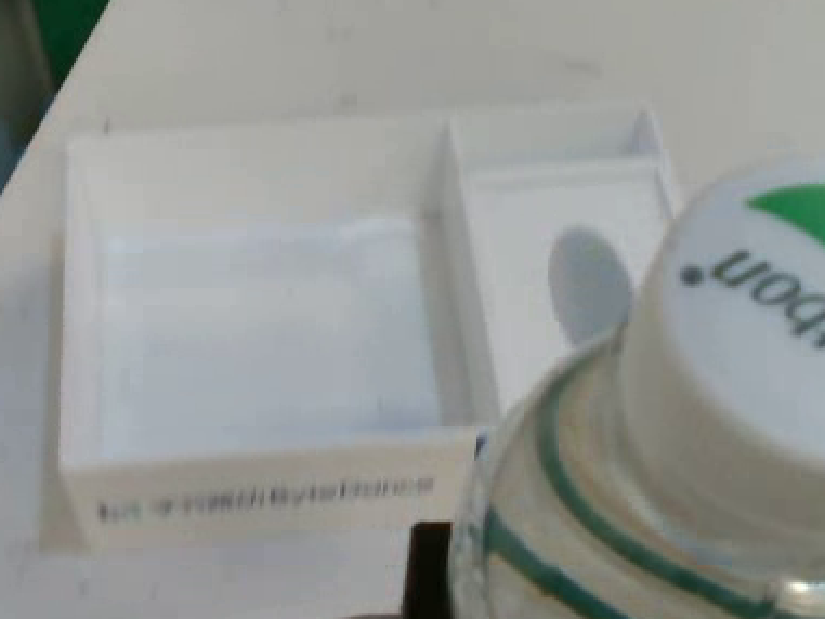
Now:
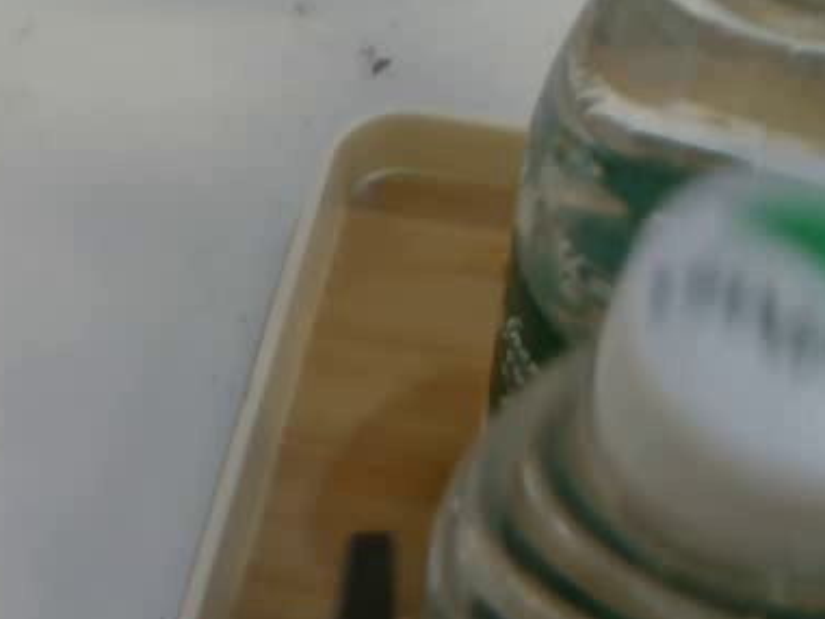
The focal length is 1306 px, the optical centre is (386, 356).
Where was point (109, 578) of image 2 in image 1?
out of view
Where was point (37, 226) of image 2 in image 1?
out of view
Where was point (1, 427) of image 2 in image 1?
out of view
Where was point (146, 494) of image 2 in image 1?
out of view
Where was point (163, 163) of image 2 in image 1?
out of view
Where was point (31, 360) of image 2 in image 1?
out of view
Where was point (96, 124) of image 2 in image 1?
out of view
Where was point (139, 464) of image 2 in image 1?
out of view
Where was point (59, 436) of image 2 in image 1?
out of view
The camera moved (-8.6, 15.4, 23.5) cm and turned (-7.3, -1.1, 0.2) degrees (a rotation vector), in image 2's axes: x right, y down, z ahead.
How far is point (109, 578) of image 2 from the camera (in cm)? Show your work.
In image 1: out of view, so can't triangulate
Depth by eye ≈ 29.1 cm
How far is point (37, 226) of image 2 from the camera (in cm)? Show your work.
In image 1: out of view, so can't triangulate
Depth by eye ≈ 33.5 cm
